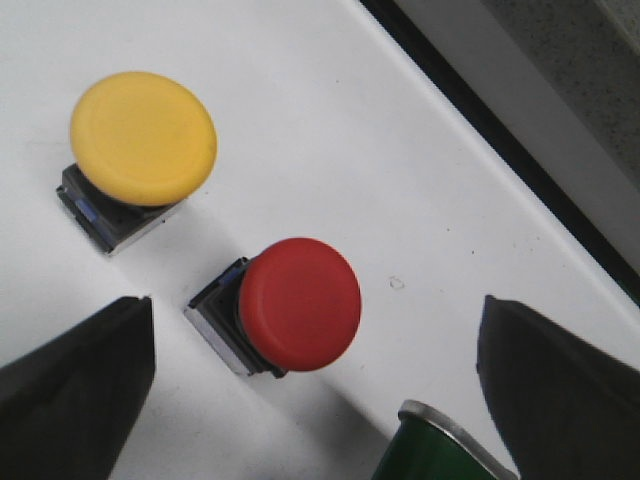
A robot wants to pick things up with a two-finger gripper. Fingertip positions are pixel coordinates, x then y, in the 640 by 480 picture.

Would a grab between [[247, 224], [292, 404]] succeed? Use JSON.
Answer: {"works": true}

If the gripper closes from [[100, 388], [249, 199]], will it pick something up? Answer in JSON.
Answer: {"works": false, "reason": "slips"}

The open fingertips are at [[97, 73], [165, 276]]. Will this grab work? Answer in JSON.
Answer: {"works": true}

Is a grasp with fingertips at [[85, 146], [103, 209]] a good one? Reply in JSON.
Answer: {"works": false, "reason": "too_narrow"}

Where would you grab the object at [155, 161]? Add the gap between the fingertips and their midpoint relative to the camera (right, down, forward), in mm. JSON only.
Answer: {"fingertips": [[30, 136], [227, 202]], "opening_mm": 62, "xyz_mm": [-60, -15, 160]}

